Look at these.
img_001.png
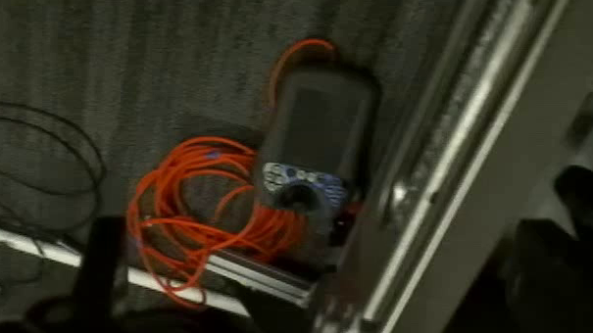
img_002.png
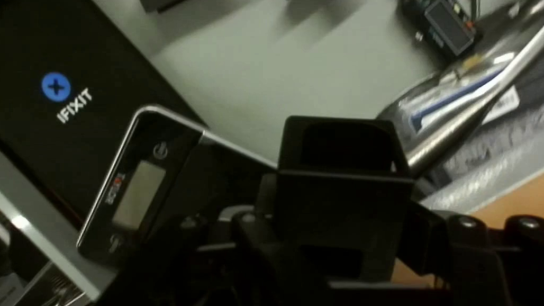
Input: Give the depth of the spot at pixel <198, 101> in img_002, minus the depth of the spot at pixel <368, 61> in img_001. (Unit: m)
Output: -0.90 metres
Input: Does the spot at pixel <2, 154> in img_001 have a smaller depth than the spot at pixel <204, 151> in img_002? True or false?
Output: false
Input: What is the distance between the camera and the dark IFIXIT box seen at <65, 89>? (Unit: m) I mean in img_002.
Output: 0.29 metres
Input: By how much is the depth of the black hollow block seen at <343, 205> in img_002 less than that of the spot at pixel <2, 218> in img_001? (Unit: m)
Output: 1.39 metres
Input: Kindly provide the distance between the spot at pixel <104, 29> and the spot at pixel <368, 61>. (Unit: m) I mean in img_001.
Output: 0.45 metres
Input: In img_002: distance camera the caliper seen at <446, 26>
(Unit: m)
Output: 0.29 metres
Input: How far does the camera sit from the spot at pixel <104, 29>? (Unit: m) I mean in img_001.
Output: 1.22 metres
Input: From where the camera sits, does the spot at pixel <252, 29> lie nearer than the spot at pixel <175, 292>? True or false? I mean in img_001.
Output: true
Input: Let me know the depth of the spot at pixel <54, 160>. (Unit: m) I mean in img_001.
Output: 1.41 metres
